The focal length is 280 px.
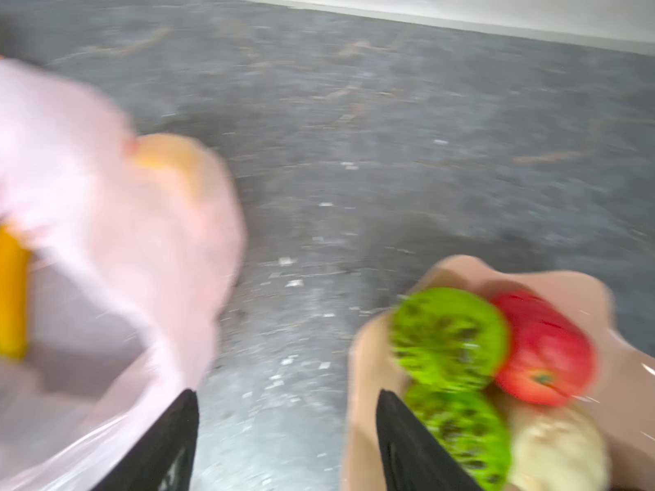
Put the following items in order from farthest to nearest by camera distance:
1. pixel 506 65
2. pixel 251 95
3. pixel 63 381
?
pixel 506 65 > pixel 251 95 > pixel 63 381

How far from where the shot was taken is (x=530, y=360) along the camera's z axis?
20.6cm

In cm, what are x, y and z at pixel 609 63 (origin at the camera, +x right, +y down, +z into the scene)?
(33.2, -20.4, 38.7)

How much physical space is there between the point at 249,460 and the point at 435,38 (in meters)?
0.506

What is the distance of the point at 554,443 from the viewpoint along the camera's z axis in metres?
0.210

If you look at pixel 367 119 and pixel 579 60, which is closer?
pixel 367 119

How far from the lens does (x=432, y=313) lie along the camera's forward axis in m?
0.194

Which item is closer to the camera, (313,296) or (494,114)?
(313,296)

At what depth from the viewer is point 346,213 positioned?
313 millimetres

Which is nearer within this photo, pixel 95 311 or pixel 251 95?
pixel 95 311

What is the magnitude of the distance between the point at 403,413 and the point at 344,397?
0.676ft

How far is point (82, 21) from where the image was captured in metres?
0.360

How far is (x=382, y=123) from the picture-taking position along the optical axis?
1.134 feet

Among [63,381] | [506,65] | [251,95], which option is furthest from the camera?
[506,65]

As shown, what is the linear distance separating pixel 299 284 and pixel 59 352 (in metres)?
0.260

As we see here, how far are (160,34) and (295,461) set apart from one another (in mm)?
522

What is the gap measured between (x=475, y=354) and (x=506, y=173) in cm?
23.5

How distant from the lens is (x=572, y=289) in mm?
244

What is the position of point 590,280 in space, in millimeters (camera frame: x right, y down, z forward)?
(195, 25, 240)

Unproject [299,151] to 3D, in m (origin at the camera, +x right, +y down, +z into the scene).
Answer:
(-0.037, -0.105, 0.329)

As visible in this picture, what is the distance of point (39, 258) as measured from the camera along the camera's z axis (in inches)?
10.67

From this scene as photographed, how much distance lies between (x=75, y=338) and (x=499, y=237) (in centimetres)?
46.0

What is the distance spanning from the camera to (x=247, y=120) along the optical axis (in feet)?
1.097
